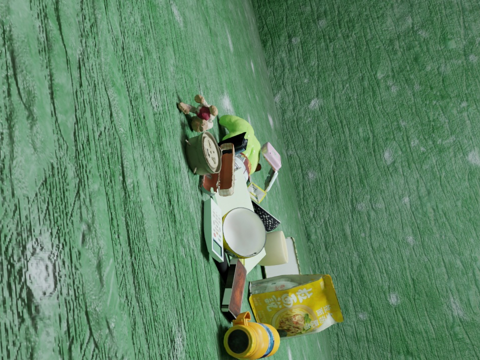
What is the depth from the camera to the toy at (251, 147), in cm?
138.7
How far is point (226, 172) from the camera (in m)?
1.05
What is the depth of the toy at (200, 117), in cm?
103.9
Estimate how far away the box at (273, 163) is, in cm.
148.2
